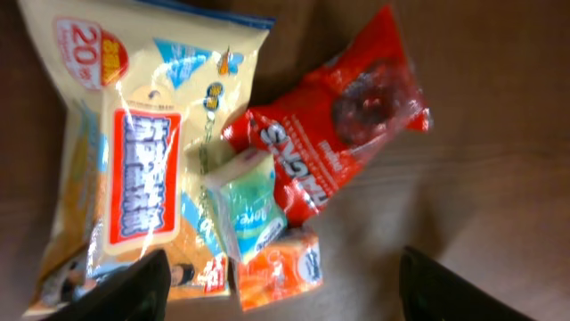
Input: Can I get the width of the green packet?
Output: Looks like 4.4 centimetres.
Input: How much length does the green packet have?
Output: Best guess, 7.1 centimetres.
